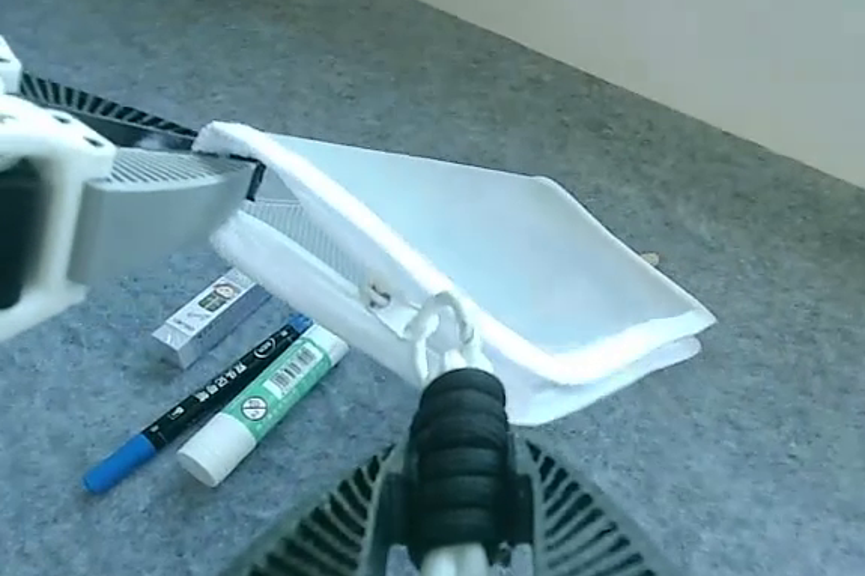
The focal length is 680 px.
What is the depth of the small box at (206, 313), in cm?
29.8
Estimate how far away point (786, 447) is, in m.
0.31
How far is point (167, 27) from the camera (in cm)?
51.1
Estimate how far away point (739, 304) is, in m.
0.37
